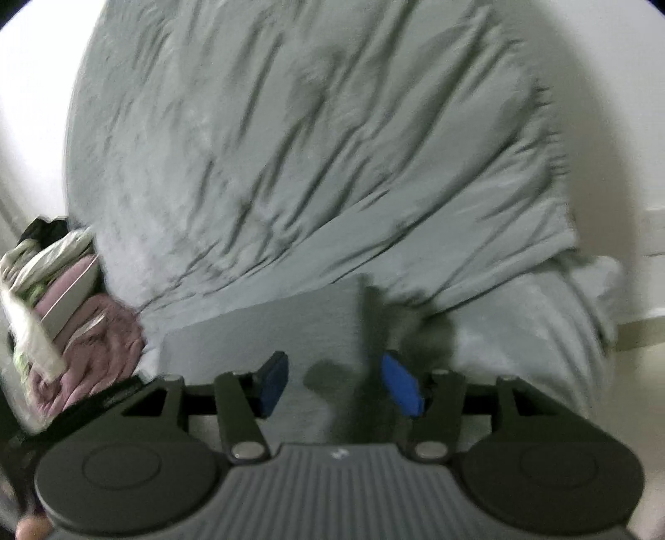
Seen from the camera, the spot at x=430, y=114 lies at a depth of 16.5 cm.
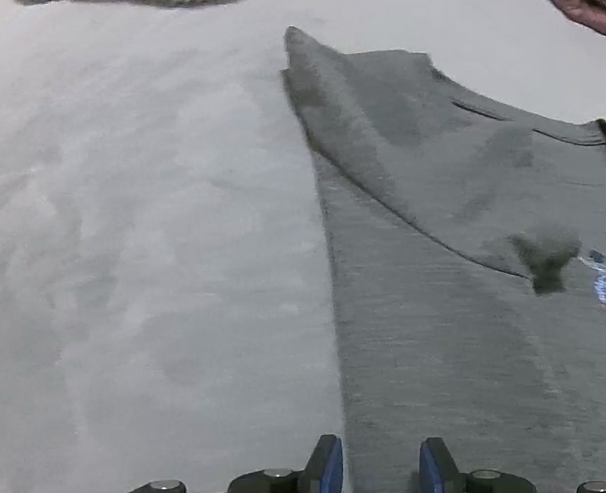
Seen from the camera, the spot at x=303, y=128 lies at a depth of 29.6 cm.
